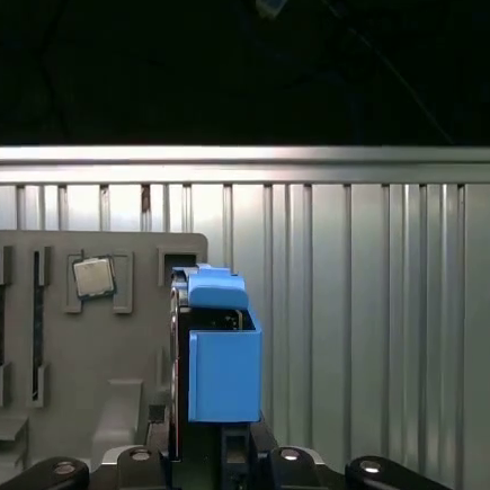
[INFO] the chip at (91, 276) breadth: 36 mm
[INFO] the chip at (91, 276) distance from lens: 411 mm
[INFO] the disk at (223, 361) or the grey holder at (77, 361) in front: The disk
